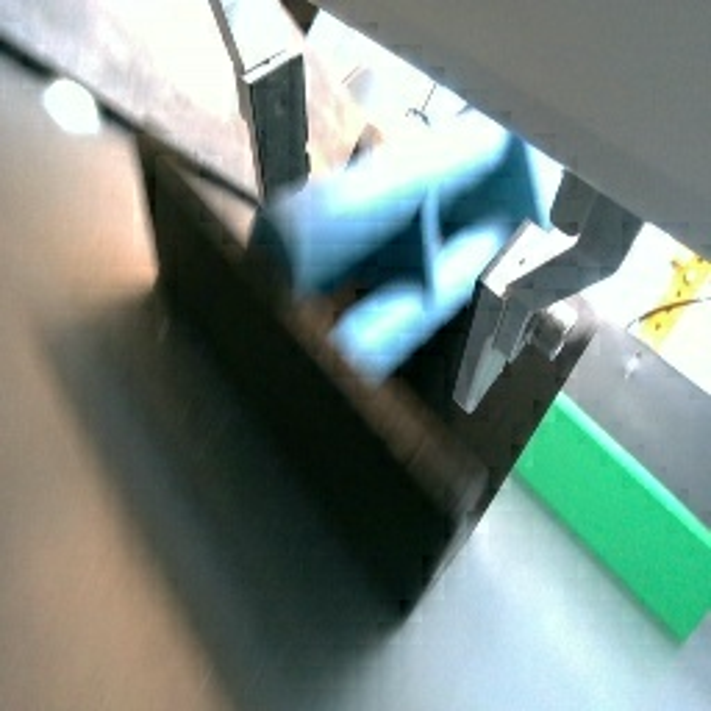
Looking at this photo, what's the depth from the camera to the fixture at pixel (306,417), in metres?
0.106 m
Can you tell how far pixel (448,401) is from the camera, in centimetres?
17.5 cm
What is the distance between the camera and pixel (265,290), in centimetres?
9.9 cm
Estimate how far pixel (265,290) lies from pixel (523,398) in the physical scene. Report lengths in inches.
4.3 in
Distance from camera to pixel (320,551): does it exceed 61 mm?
Yes
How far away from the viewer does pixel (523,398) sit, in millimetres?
163 mm
